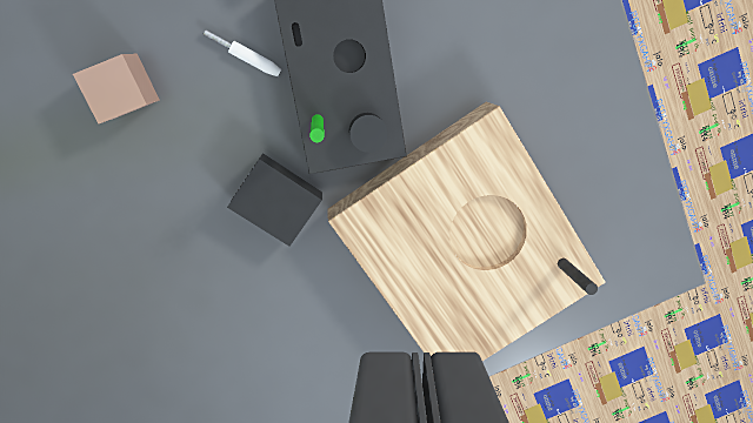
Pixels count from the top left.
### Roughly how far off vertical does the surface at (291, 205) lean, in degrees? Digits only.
90

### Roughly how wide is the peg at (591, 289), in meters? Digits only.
0.007

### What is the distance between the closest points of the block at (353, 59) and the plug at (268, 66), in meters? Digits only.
0.005

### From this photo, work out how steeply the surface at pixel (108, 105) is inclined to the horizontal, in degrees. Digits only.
0

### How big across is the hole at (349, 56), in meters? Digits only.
0.019

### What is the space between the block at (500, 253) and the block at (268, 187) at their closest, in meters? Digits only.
0.009

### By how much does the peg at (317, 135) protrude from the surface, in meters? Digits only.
0.068

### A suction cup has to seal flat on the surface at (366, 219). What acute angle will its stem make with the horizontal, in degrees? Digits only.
90

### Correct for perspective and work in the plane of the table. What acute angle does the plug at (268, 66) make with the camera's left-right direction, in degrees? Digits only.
29

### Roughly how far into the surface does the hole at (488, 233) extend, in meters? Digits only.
0.007

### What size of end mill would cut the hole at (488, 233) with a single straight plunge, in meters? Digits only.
0.050

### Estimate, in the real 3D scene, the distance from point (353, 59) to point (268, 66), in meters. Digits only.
0.052

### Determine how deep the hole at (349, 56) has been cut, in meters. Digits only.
0.010

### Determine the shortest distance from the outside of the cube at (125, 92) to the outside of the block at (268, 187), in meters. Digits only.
0.070

